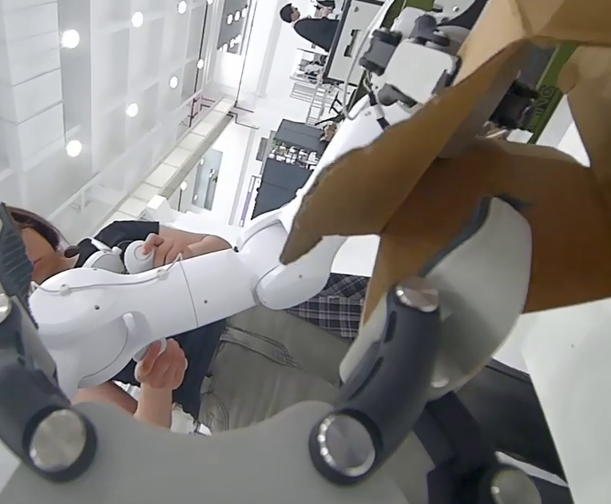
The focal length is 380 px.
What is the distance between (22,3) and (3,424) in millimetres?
4905

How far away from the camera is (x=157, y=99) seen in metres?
5.58

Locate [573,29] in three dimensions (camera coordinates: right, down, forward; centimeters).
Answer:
(7.1, -5.8, 10.1)

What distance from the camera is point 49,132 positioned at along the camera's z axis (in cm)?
397.7

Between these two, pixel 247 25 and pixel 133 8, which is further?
pixel 247 25

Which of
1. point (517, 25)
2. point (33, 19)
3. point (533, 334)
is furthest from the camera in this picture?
point (33, 19)

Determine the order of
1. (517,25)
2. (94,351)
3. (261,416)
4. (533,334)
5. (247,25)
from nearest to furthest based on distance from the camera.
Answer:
1. (517,25)
2. (94,351)
3. (533,334)
4. (261,416)
5. (247,25)

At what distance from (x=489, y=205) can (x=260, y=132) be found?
20.794 ft

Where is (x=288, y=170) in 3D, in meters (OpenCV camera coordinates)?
(-0.201, -0.910, 4.263)

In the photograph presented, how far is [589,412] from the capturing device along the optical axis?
39.6cm

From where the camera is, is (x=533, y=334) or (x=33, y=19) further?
(x=33, y=19)

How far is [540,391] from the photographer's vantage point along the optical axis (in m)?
0.46

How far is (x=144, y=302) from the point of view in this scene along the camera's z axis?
45.5cm

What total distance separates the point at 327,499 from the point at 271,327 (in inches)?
25.90

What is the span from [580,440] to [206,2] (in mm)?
7170

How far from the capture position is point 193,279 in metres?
0.47

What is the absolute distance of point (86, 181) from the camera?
488.5cm

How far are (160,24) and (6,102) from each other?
8.713ft

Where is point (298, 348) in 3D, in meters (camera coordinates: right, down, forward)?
(-0.019, 0.167, 0.715)

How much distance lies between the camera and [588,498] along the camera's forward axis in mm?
375

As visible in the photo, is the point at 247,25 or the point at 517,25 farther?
the point at 247,25

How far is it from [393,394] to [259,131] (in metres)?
6.39

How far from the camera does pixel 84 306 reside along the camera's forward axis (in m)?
0.43
